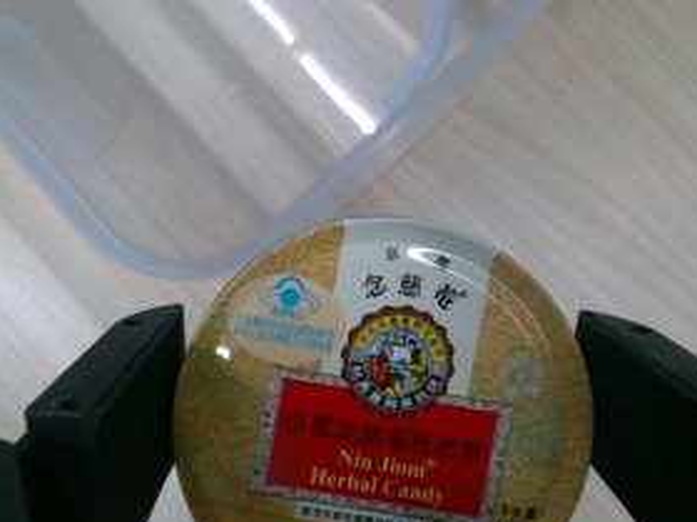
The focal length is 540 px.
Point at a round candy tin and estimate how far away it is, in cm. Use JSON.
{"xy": [384, 411], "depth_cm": 8.1}
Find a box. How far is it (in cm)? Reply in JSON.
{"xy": [200, 118], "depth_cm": 24.6}
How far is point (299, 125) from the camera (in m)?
0.248
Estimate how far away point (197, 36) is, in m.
0.247
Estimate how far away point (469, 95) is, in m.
0.251
